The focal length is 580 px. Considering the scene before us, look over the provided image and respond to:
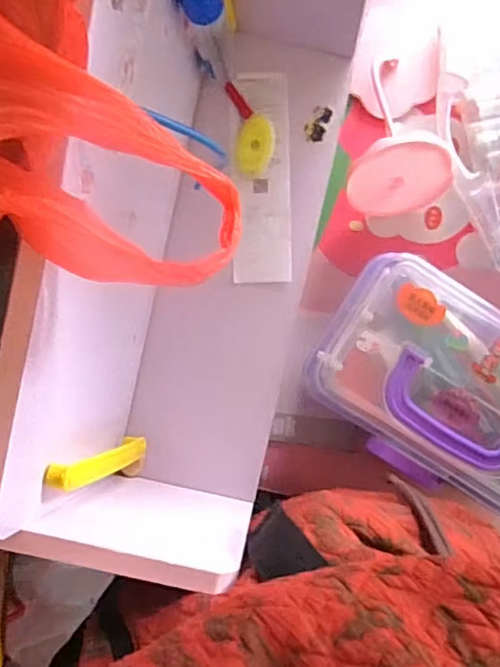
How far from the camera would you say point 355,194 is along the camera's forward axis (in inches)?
22.56

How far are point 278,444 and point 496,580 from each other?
1.355 feet

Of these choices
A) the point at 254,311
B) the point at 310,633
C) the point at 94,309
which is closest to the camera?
the point at 310,633

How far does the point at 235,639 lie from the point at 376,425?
1.080 ft

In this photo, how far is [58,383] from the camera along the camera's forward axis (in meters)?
0.323

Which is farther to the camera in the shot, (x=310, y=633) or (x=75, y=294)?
(x=75, y=294)

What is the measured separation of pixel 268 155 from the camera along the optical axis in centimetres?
49.5

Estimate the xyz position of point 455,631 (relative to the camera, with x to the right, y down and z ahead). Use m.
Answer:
(0.070, 0.101, 0.183)

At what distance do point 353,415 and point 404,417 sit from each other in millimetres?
46

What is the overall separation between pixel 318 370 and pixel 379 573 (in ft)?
0.973

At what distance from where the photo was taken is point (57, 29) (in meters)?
0.266

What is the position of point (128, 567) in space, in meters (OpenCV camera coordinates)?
(-0.065, 0.126, 0.304)

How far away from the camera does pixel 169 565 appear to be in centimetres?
30.6

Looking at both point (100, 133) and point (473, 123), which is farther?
point (473, 123)

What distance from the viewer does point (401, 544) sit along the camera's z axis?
314 millimetres

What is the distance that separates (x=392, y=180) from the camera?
0.568 meters

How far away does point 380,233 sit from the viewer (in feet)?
2.058

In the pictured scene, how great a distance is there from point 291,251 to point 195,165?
0.792ft

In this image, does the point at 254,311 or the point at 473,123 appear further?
the point at 473,123

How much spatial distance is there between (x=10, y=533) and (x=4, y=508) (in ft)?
0.065

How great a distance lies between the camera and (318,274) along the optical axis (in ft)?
1.999

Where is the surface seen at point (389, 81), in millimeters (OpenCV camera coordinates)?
(146, -256, 620)

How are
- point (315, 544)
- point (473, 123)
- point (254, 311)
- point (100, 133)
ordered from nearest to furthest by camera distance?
1. point (100, 133)
2. point (315, 544)
3. point (254, 311)
4. point (473, 123)
